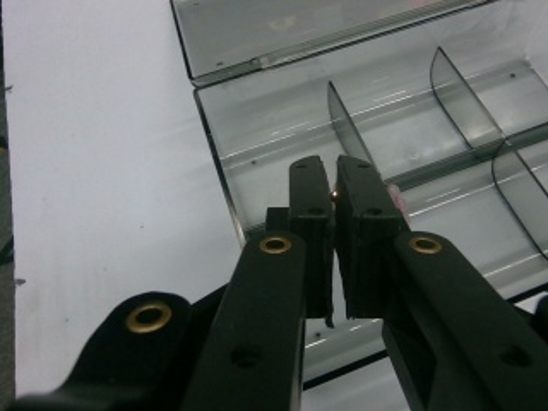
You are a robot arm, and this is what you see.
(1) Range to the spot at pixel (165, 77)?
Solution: approximately 22.4 centimeters
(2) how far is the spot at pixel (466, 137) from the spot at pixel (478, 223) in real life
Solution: approximately 4.6 centimeters
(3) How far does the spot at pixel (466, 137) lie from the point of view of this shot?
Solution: approximately 18.0 centimeters
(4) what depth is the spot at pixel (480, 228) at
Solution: approximately 16.2 centimeters
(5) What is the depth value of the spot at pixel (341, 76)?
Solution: approximately 19.2 centimeters
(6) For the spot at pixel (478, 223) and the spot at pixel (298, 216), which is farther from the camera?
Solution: the spot at pixel (478, 223)
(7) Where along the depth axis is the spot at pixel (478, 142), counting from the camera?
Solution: approximately 17.2 centimeters
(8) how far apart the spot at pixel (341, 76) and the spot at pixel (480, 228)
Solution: approximately 10.2 centimeters
